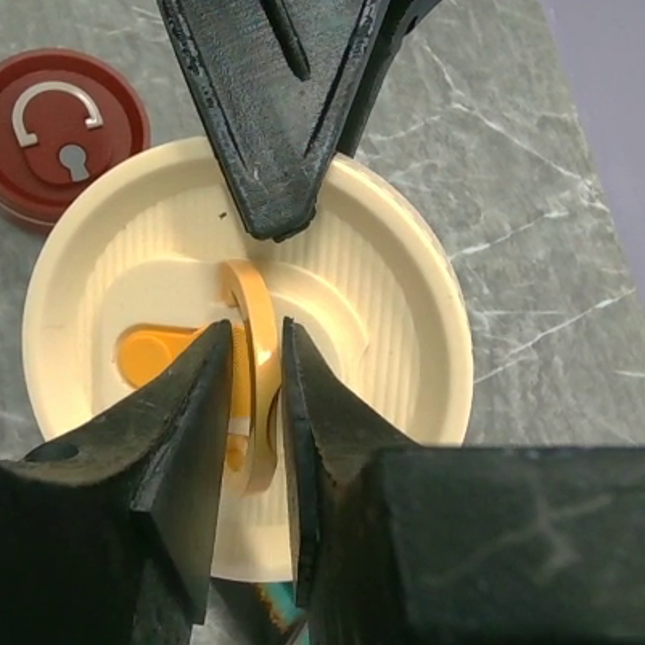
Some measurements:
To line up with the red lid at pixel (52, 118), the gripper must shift left.
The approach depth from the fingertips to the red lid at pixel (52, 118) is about 25.1 cm.
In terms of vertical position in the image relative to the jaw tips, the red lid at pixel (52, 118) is further up.
